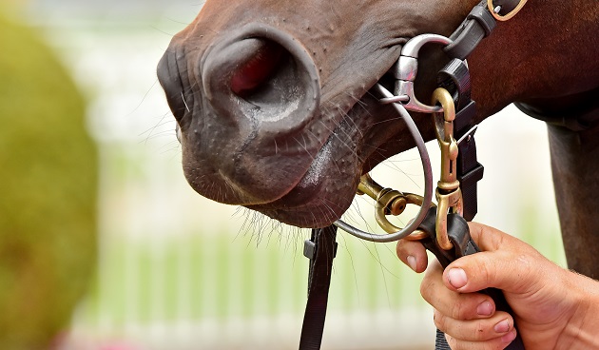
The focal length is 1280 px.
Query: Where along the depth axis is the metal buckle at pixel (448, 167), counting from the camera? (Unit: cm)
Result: Around 83.1 centimeters.
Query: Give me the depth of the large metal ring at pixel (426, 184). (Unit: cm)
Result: Around 80.5 centimeters.
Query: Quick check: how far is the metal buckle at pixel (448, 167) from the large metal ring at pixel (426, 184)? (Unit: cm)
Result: Close to 3.3 centimeters.
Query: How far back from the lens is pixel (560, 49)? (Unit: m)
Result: That's 0.920 meters.
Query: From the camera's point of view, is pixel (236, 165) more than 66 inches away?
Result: no
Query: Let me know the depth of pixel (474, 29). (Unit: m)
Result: I'd estimate 0.841 meters.
